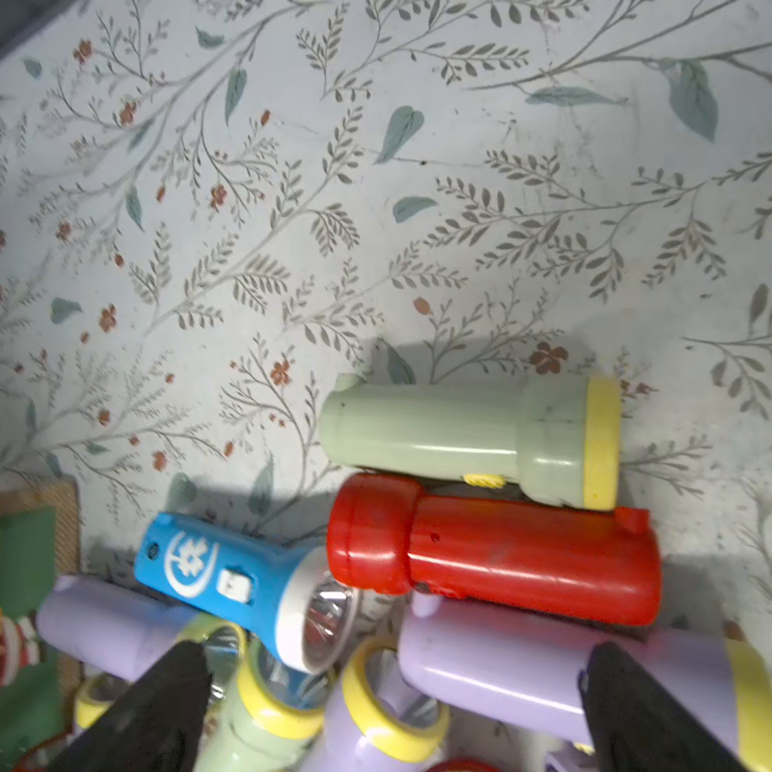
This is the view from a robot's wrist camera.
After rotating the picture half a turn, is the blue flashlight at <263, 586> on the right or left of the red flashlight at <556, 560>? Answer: right
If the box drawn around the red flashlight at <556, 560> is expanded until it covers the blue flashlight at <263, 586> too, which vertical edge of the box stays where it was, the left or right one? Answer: right
